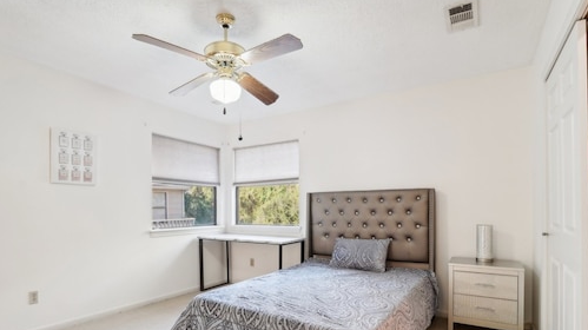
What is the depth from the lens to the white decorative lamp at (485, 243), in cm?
285.9
